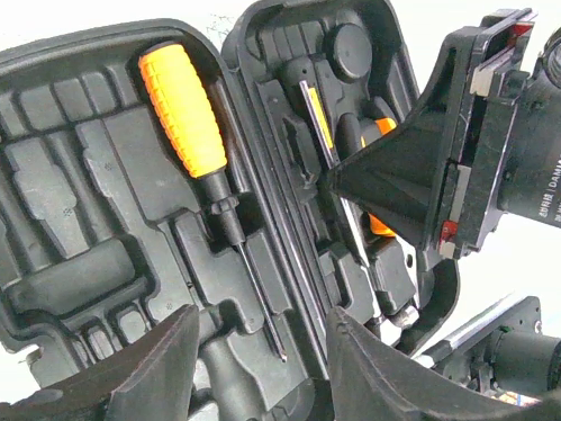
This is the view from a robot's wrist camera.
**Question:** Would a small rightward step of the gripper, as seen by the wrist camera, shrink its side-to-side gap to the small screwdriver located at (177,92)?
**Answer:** no

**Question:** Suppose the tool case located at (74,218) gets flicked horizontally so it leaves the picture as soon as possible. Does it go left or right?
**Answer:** left

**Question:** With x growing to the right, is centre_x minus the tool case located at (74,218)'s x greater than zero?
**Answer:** yes

